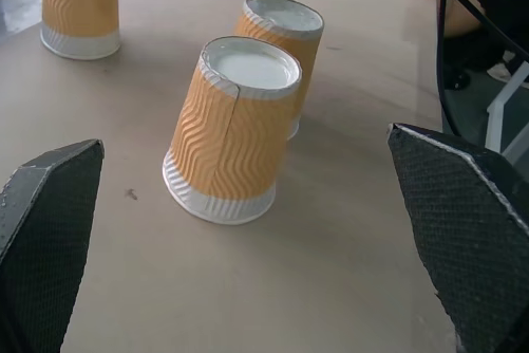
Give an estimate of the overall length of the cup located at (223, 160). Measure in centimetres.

10.2

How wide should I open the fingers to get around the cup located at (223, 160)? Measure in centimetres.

5.8

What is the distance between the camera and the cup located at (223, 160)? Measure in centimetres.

21.3

